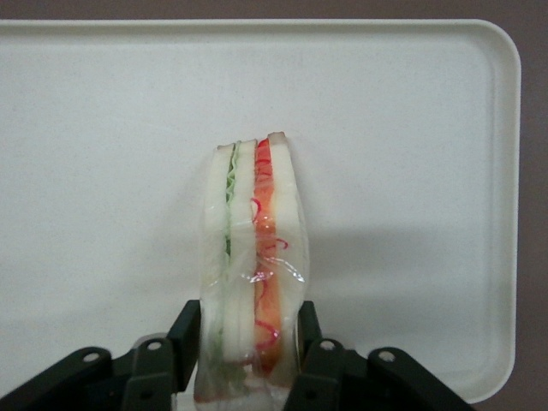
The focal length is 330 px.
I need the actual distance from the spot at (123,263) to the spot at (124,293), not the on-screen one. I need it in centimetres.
2.0
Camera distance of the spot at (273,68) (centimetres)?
21.7
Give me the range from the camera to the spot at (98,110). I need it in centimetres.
21.1
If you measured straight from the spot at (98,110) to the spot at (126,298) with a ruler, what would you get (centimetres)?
12.4
